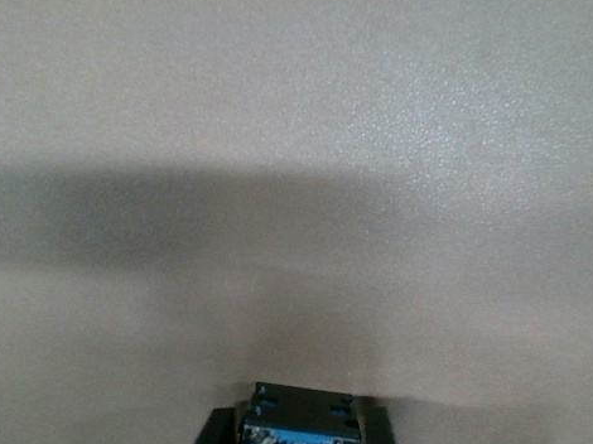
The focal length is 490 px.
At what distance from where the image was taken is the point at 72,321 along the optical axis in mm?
149

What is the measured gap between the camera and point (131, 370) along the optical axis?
5.92 inches

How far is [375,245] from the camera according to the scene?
0.144m

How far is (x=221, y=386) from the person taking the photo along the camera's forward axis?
0.150 metres

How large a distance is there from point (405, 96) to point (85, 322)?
116 mm

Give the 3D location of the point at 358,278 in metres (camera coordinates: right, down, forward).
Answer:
(0.019, 0.017, 0.145)

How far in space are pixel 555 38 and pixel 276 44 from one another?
7.8 centimetres

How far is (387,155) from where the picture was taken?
14.1cm

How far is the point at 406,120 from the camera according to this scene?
5.50 inches

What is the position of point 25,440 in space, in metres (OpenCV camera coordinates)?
(-0.085, 0.069, 0.154)

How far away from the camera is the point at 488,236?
5.60 inches

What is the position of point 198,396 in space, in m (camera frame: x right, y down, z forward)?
(-0.030, 0.054, 0.151)

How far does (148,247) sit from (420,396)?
95 millimetres

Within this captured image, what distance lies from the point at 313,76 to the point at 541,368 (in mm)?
114

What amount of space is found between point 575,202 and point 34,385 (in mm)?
174

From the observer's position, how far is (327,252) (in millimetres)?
145

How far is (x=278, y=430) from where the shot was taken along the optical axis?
0.126 m

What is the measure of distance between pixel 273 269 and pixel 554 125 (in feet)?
0.303
